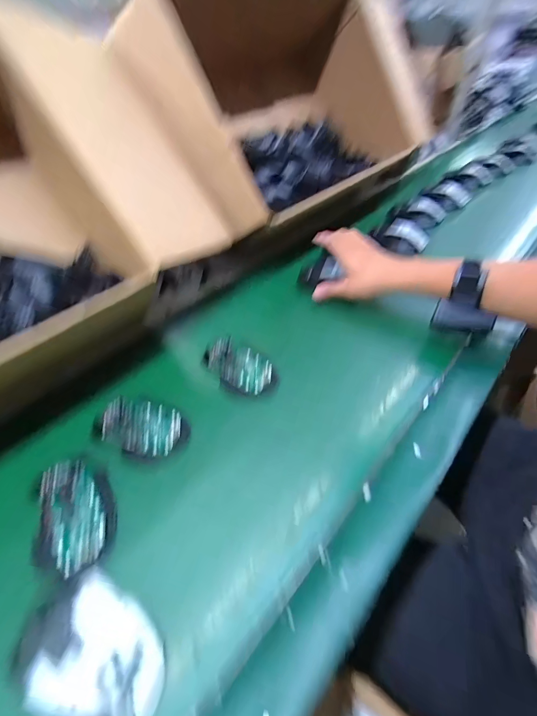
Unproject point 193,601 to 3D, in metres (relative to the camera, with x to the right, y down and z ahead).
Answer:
(-0.061, 0.197, 0.273)

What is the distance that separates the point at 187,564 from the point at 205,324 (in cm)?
33.3

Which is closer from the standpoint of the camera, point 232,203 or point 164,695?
point 164,695

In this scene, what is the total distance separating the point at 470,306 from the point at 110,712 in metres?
0.505

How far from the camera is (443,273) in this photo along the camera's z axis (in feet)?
1.430

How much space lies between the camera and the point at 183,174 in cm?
52.5

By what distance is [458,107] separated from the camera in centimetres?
99.9

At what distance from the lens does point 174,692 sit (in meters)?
0.239

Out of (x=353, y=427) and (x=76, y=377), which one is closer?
(x=353, y=427)

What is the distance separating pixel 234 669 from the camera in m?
0.247

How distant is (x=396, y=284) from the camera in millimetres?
465

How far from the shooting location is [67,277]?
46.6 cm

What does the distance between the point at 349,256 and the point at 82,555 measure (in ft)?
1.580

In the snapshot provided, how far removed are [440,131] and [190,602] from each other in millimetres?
1427

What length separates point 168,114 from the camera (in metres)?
0.469

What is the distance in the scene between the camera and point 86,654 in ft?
0.789

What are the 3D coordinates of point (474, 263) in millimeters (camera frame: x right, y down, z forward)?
(273, -126, 410)

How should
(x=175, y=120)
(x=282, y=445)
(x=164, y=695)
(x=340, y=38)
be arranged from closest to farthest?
(x=164, y=695), (x=282, y=445), (x=175, y=120), (x=340, y=38)

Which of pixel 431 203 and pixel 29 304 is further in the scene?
pixel 431 203

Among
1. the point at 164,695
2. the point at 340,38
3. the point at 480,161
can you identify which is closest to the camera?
the point at 164,695

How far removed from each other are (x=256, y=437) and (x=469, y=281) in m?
0.334

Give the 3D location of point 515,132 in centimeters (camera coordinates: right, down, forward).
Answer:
(103.2, -94.3, 125.7)

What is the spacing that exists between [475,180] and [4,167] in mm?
1012
